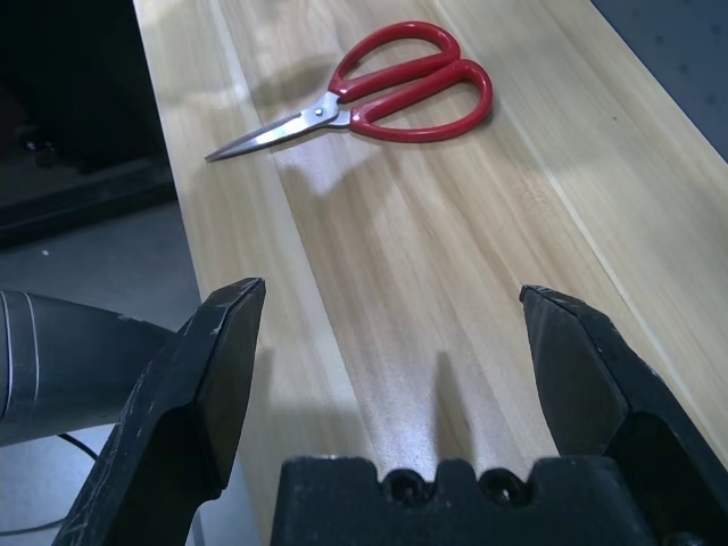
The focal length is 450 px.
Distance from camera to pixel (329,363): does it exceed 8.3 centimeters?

yes

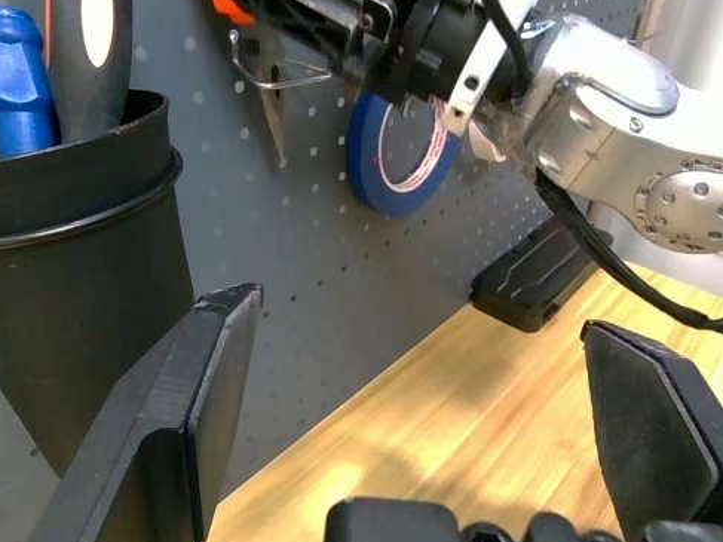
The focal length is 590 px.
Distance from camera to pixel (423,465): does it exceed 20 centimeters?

yes

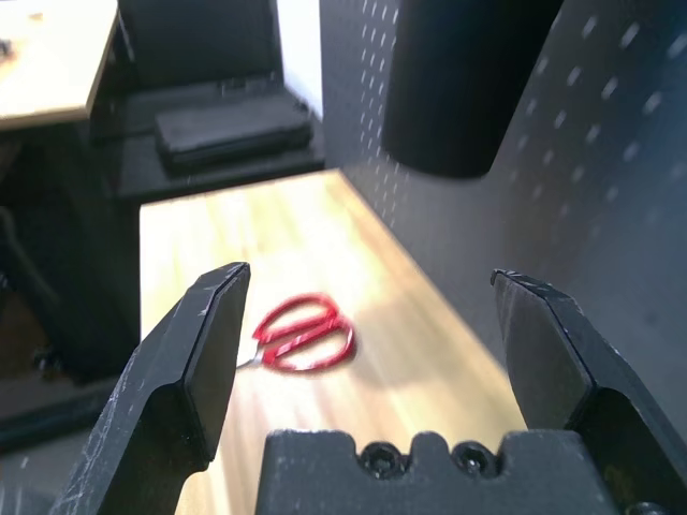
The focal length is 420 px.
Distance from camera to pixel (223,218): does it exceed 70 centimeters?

no

